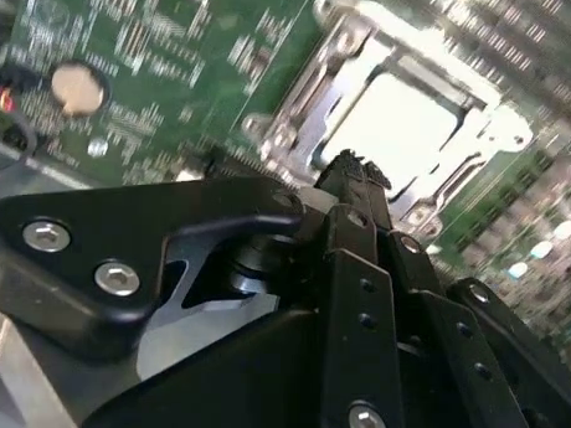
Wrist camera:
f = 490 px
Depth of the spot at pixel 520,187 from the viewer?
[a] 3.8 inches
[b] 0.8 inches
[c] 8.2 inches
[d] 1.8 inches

[c] 8.2 inches

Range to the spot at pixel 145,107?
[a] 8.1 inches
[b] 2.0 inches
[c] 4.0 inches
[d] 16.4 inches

[a] 8.1 inches

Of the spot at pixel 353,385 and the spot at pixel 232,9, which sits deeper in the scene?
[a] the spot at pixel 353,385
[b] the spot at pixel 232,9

[b] the spot at pixel 232,9

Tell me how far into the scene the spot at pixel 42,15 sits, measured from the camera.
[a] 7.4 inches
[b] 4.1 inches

[a] 7.4 inches

